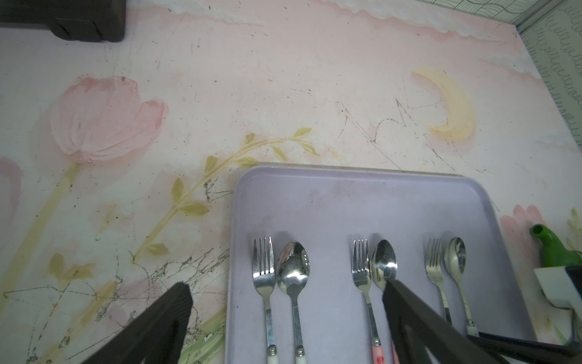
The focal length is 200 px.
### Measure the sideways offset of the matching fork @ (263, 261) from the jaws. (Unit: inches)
1.0 in to the left.

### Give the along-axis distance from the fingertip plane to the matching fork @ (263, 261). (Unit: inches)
3.9 in.

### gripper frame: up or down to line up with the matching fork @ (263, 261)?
Down.

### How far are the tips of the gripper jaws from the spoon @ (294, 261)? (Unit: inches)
4.8 in.

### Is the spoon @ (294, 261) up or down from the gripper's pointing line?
Down.

